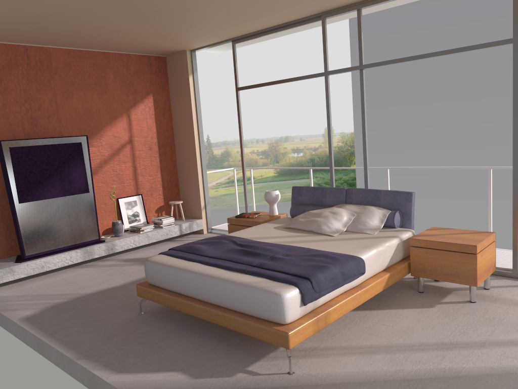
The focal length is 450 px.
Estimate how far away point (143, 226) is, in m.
7.27
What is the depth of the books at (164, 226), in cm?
755.5
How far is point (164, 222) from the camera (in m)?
7.53
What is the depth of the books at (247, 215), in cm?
624.2
